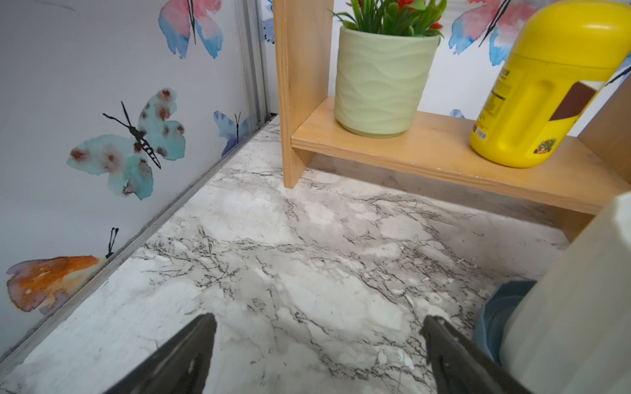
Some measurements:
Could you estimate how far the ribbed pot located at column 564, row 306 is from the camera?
4.5 inches

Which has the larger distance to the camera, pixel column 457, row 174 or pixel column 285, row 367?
pixel column 457, row 174

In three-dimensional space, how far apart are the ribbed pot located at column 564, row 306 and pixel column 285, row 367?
6.7 inches

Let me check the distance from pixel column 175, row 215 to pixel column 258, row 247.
4.3 inches

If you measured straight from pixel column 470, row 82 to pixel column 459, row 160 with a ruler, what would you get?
10.6 inches

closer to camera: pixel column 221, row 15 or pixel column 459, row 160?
pixel column 459, row 160

